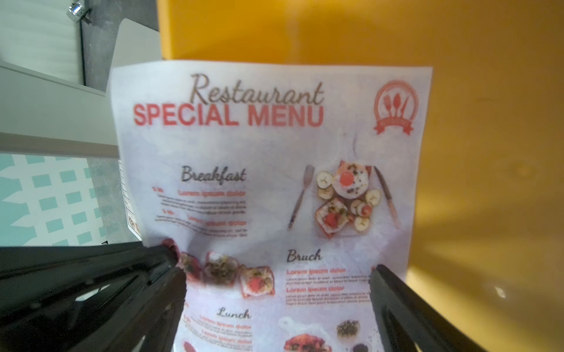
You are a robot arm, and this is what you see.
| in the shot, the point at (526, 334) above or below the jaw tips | below |
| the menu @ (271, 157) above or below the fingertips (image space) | above |
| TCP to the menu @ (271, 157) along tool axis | 18 mm |
